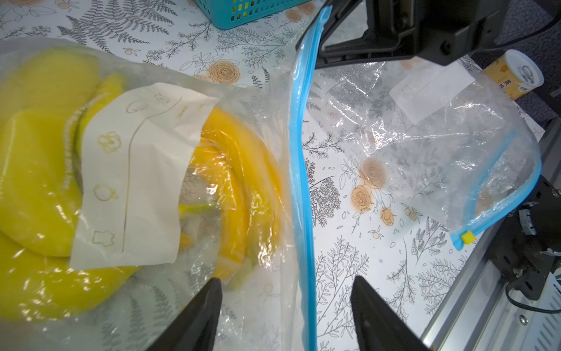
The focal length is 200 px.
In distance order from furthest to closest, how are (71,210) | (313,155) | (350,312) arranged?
(313,155)
(350,312)
(71,210)

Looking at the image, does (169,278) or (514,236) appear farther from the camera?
(514,236)

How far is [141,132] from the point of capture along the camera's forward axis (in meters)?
0.118

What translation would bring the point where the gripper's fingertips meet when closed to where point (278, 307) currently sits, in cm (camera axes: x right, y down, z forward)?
(-0.4, 6.7, 9.1)

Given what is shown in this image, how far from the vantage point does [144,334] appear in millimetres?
160

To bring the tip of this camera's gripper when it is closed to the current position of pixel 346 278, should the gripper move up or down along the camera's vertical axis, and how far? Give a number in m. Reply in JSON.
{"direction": "down", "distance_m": 0.054}

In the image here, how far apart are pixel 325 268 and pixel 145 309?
16.7cm

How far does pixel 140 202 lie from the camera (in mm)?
119

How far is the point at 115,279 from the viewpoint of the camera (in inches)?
5.06

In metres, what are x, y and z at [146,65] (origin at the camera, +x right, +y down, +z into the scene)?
(-0.168, -0.125, 0.242)

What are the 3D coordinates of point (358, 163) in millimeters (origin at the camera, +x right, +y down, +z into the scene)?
(101, -13, 265)

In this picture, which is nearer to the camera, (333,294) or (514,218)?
(333,294)

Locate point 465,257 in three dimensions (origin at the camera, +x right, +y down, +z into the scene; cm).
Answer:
(23.3, 10.0, 25.3)

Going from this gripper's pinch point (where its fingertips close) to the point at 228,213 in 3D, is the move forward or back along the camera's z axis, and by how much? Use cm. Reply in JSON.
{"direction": "forward", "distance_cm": 5.1}

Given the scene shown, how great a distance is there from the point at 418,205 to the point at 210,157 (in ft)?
0.881

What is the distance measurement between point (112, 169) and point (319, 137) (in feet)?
0.707

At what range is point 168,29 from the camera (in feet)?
0.886

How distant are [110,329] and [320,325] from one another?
0.178 meters

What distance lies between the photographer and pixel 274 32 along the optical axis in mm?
315

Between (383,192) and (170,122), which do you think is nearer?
(170,122)

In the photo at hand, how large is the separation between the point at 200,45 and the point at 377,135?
0.906 ft

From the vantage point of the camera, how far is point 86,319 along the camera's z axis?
0.510 feet

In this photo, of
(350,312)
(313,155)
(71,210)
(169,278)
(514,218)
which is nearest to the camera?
(71,210)

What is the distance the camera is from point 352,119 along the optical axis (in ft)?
0.946

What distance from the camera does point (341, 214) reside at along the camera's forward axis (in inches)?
9.23

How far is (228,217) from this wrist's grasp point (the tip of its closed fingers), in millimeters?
69

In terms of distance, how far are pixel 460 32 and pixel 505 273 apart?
307mm
